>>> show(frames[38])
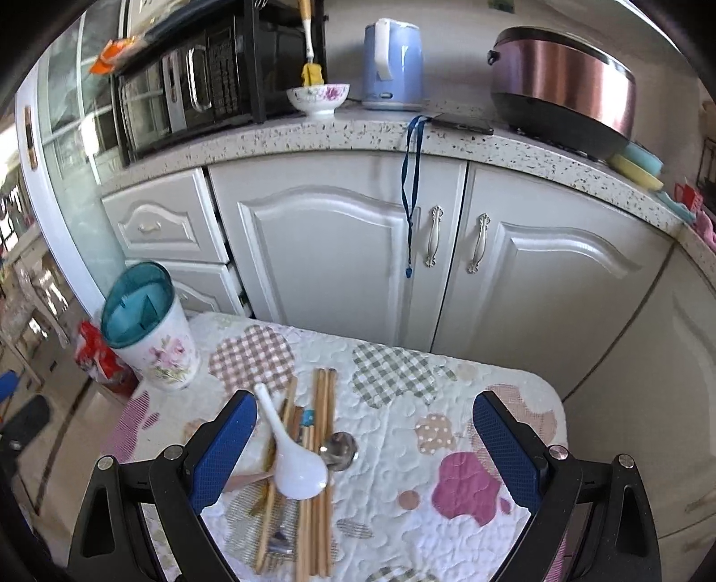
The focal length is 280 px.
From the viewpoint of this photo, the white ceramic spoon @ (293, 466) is 9.3 inches away.
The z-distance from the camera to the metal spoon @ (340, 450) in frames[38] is 9.4 inches.
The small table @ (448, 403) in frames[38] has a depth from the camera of 11.8 inches.
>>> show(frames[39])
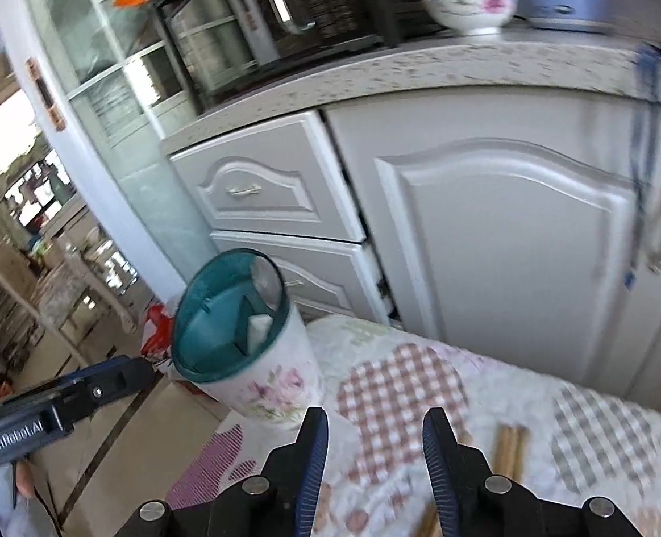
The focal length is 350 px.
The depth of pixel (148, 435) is 43.1 inches.
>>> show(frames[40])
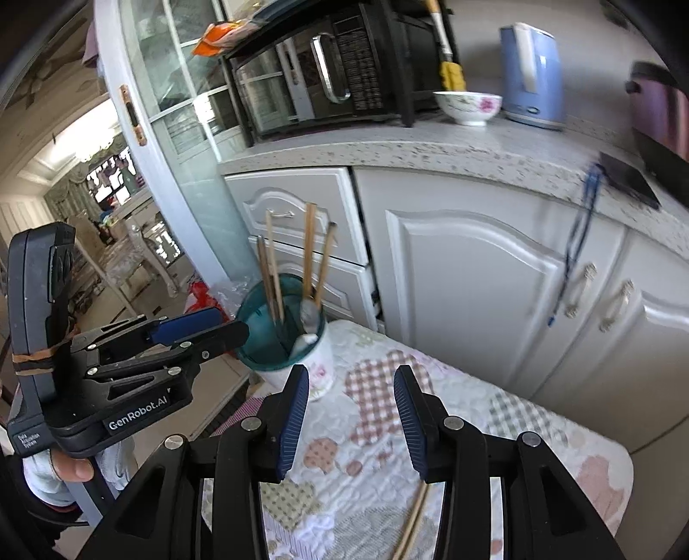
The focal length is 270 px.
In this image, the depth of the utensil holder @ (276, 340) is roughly 14.0 inches.
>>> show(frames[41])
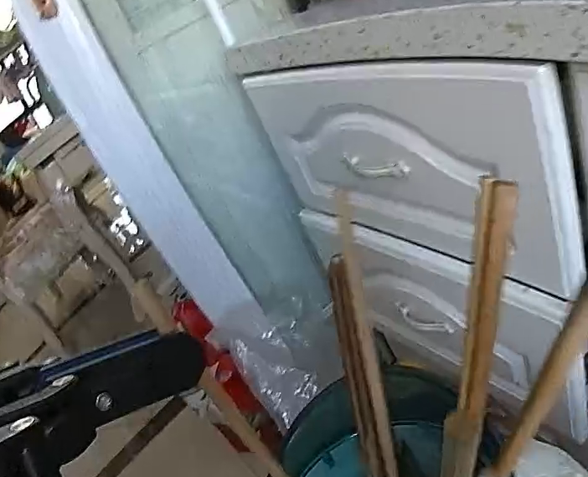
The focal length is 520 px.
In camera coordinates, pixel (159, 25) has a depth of 26.1 inches.
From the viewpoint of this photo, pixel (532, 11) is 10.8 inches away.
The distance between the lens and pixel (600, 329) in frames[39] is 14.2 inches.
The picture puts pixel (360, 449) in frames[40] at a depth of 11.7 inches.
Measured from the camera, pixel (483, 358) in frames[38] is 23.0 inches away.
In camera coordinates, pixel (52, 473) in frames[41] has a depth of 4.0 inches.
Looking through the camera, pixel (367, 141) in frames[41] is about 20.6 inches away.
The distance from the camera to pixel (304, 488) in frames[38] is 8.7 inches.
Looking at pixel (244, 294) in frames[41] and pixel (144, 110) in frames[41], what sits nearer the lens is pixel (144, 110) in frames[41].
